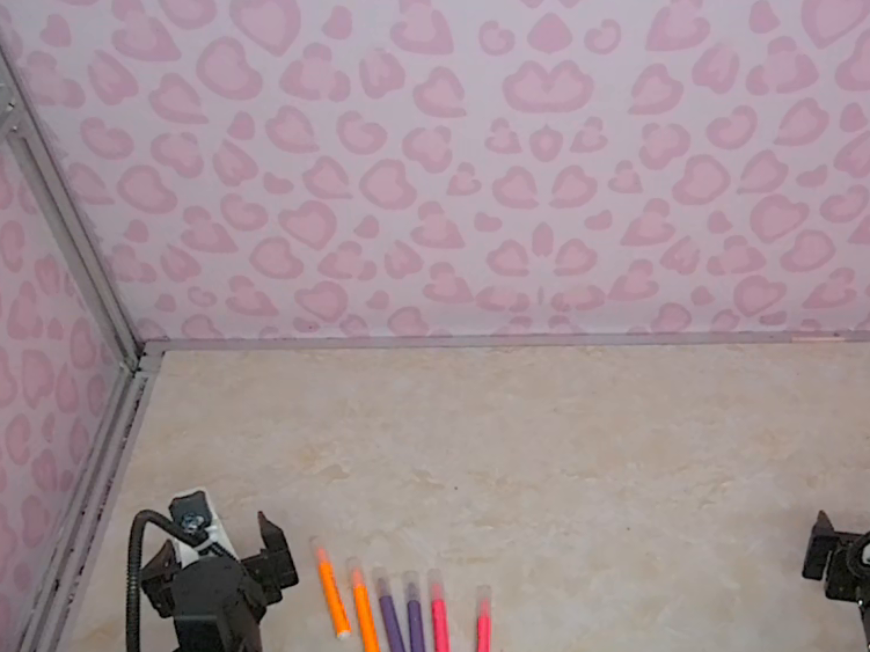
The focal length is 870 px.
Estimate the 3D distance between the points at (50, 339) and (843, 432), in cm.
102.0
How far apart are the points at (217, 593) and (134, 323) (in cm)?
67.2
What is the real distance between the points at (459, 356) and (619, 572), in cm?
39.6
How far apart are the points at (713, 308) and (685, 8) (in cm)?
43.4
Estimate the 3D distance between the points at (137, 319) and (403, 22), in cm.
59.1
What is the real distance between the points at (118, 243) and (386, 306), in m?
0.357
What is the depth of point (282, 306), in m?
1.222
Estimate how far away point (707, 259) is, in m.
1.172
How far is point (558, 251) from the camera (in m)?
1.158
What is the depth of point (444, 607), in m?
0.968
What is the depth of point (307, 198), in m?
1.088
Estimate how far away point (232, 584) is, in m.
0.714
